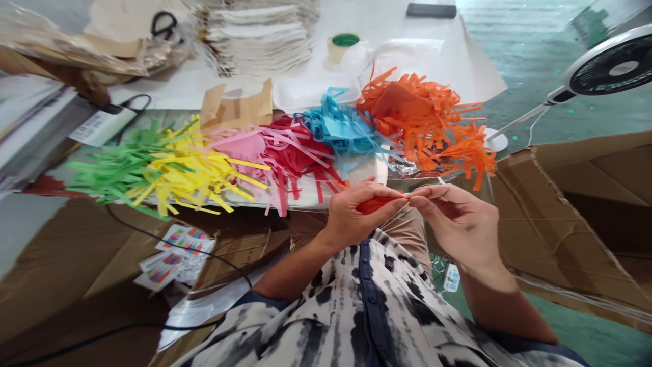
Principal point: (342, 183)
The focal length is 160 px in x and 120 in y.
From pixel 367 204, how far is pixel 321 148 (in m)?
0.215

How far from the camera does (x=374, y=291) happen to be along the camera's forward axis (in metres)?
0.266

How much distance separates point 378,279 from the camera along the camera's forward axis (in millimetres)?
334

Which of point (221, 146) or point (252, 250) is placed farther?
point (252, 250)

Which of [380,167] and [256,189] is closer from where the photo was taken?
[256,189]

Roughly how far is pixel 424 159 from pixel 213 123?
49.8cm

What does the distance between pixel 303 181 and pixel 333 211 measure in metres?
0.185

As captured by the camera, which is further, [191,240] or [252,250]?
[191,240]

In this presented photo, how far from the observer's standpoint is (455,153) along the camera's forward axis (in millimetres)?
343

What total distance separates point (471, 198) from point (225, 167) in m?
0.443

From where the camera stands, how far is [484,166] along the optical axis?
0.343 meters

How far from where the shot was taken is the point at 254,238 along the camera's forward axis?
577 mm

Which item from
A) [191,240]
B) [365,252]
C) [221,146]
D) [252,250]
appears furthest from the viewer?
[191,240]

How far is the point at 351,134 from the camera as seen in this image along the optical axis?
33.9 cm

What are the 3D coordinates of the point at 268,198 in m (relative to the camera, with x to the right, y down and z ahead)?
(-0.161, 0.042, 0.348)

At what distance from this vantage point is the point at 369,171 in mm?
363

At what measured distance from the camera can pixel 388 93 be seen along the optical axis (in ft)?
1.055

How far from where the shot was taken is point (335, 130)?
322 millimetres

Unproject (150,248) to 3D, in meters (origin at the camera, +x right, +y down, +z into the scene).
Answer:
(-0.992, 0.440, 0.825)

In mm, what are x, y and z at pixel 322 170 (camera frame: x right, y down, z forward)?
(-44, -42, 358)

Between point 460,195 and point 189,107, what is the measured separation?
67.2 centimetres

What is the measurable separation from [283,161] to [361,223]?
0.762 feet

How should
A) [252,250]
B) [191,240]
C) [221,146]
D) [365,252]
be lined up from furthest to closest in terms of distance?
[191,240] > [252,250] > [365,252] > [221,146]
